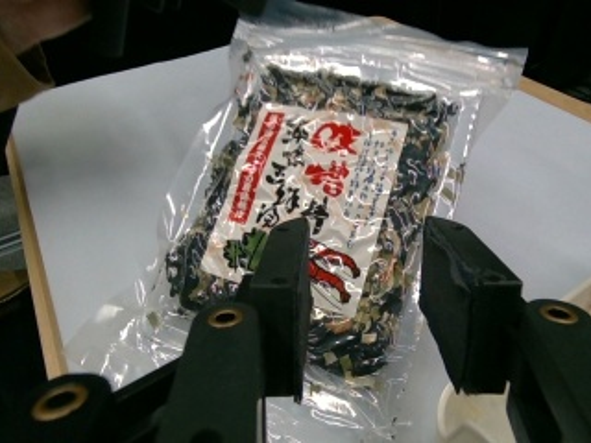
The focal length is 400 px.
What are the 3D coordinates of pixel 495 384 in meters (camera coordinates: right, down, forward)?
(0.039, 0.032, 0.075)

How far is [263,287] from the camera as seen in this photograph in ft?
0.233

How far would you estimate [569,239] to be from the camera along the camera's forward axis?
287mm

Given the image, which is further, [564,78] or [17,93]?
[564,78]

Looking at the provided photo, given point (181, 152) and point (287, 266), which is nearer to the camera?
point (287, 266)

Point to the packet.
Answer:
(311,185)

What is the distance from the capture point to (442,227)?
0.307ft

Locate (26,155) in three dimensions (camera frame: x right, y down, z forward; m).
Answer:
(-0.264, -0.065, 0.420)

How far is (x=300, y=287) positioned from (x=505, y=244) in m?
0.264

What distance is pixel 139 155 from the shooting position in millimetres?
405

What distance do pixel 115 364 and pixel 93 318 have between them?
0.041 m

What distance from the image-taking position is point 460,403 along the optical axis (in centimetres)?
17.3

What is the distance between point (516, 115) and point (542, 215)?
0.513 feet

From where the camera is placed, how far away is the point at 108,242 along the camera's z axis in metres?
0.325

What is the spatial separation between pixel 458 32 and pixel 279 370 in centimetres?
169.9

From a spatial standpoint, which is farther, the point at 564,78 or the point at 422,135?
the point at 564,78

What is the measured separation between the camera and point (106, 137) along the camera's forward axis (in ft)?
1.420

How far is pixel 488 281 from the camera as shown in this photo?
0.070 meters
